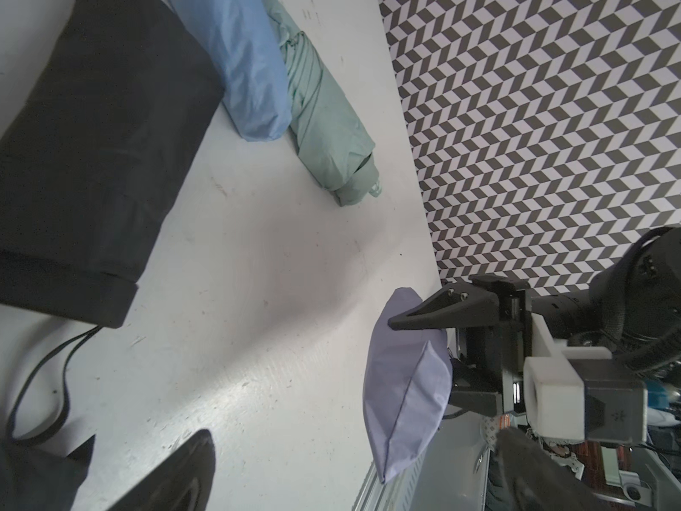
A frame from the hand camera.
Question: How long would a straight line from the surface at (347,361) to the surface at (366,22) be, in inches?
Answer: 20.7 in

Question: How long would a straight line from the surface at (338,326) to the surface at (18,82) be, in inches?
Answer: 11.5 in

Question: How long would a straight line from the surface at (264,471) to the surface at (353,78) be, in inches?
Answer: 19.0 in

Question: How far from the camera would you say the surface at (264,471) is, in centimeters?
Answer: 22.4 cm

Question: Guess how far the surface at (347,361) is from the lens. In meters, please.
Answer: 0.340 m

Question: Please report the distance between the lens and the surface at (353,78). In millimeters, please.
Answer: 452 mm

